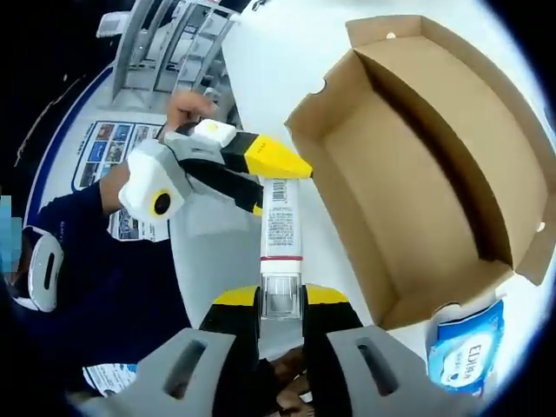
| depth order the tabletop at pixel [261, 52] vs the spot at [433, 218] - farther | the tabletop at pixel [261, 52] |
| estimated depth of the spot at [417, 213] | 0.183 meters |
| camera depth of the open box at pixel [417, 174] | 0.183 meters |
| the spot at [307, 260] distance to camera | 0.333 meters |
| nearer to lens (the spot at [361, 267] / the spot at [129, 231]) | the spot at [361, 267] |
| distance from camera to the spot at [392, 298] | 0.180 meters |
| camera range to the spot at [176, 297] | 0.315 meters |
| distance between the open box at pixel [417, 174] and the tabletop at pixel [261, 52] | 0.646 meters |
